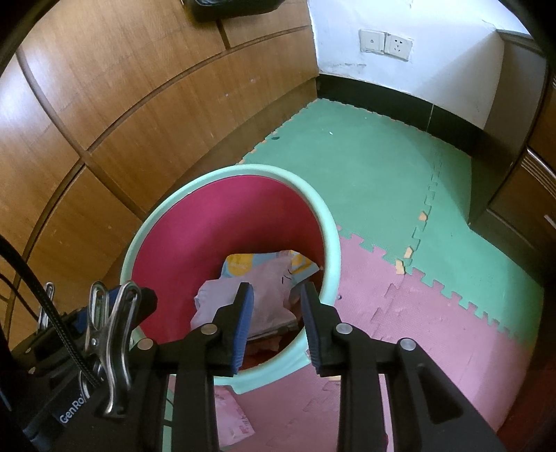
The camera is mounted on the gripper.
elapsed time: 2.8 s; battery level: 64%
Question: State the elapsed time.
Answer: The elapsed time is 2.8 s.

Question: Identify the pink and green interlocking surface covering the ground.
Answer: It is a floor of interlocking mats, probably foam.

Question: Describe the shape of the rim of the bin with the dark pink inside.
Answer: A rounded oval.

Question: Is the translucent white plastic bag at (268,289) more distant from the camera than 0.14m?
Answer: Yes.

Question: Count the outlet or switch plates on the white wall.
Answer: Two.

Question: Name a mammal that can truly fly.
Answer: A bat is a mammal that can truly fly.

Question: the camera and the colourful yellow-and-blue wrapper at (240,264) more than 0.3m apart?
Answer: Yes.

